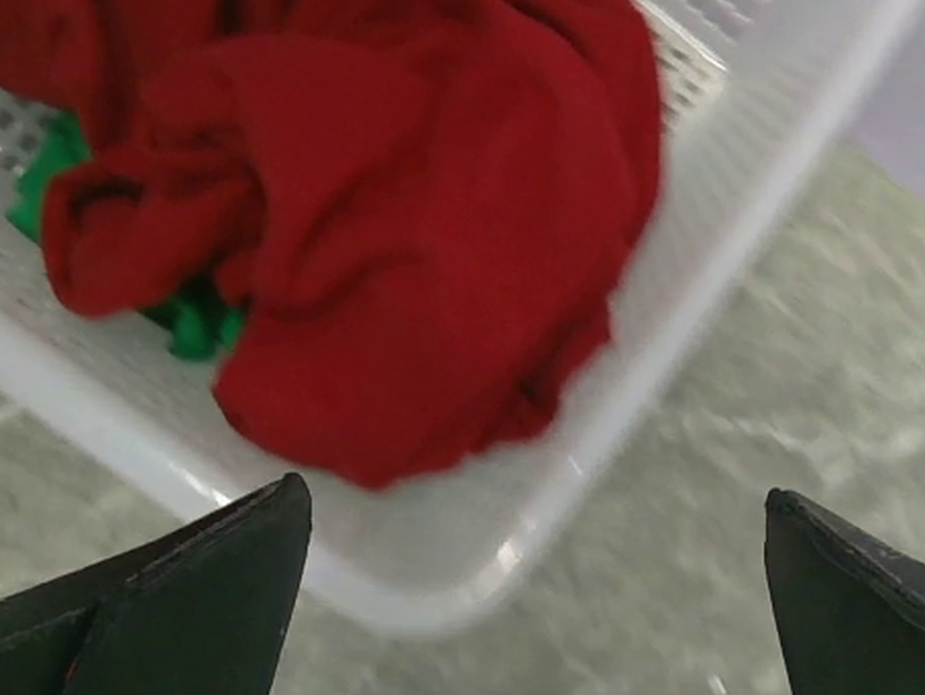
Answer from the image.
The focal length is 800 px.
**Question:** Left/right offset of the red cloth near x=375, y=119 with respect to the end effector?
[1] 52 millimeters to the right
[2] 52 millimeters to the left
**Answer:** 2

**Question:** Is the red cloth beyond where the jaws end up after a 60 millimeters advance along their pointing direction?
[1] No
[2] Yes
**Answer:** 2

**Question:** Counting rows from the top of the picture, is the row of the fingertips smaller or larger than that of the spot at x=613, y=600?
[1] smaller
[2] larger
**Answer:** 1

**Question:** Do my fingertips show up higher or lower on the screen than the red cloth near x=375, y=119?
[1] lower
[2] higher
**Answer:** 1

